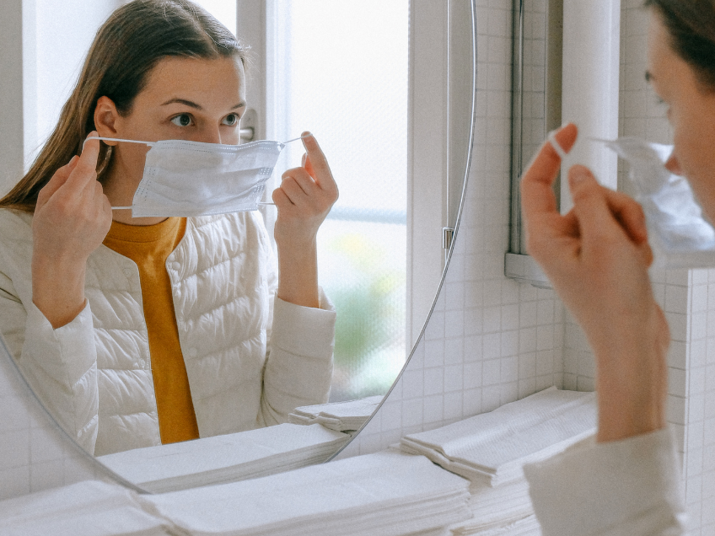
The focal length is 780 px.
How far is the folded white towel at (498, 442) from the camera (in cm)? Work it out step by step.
Opposite edges: (411, 452), (592, 391)
True size ≈ 21.1 cm
Size in pixels = sqrt((592 - 411)^2 + (452 - 391)^2) = 191 px
Depth = focal length * true size / size in pixels = 780 * 21.1 / 191 = 86.2 cm
